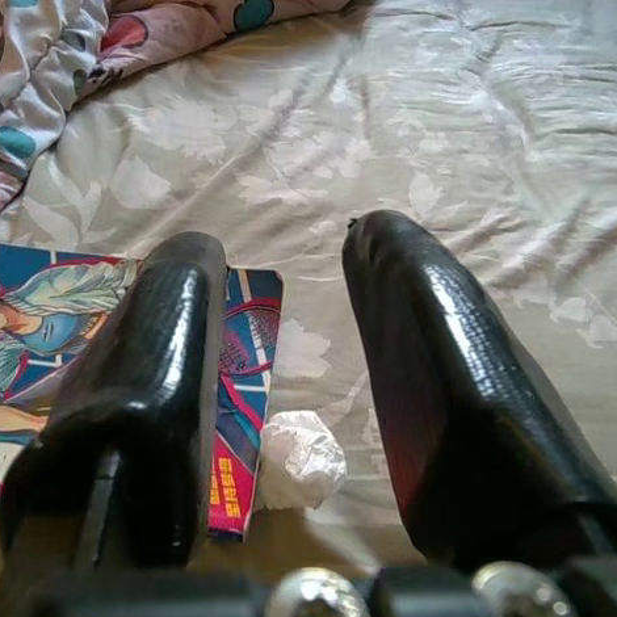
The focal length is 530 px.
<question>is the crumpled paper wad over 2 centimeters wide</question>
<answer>Yes</answer>
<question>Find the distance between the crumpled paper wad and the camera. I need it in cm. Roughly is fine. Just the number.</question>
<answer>23</answer>
